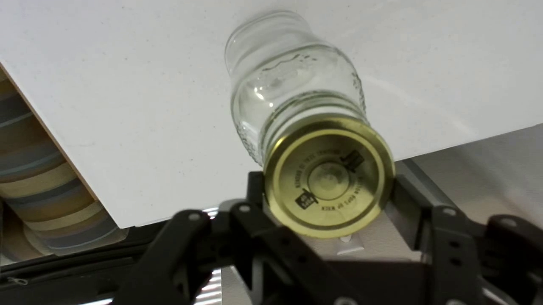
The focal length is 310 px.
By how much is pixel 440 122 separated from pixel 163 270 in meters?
0.39

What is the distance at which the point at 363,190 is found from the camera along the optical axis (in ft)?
0.50

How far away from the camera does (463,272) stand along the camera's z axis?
0.08 metres

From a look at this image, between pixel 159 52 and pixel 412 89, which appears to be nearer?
pixel 159 52

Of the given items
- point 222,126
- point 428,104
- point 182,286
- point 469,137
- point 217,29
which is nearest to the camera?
point 182,286

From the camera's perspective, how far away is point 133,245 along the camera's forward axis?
68.8 centimetres

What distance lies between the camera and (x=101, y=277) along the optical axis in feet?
2.39

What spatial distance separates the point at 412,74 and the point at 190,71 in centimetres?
23.8

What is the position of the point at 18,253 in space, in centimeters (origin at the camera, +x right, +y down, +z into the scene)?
(-38.6, 15.2, 47.6)

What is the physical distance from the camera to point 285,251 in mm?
89

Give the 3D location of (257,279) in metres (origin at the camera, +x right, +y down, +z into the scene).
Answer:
(-0.005, 0.041, 0.102)

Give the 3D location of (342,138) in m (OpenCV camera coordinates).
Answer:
(0.034, -0.007, 0.148)

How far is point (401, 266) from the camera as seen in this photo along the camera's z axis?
9.4 cm

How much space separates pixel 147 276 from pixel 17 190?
42.5 cm

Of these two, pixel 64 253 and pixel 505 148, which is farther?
pixel 505 148

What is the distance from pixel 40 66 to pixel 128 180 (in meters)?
0.14

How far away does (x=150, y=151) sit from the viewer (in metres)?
0.34

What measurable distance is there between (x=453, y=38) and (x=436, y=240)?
1.008 feet

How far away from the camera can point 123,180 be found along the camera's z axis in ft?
1.19

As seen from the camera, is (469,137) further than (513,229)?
Yes

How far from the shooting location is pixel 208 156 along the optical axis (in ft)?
1.19

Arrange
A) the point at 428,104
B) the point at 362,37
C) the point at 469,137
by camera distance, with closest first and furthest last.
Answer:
1. the point at 362,37
2. the point at 428,104
3. the point at 469,137

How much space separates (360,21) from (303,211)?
0.23 metres
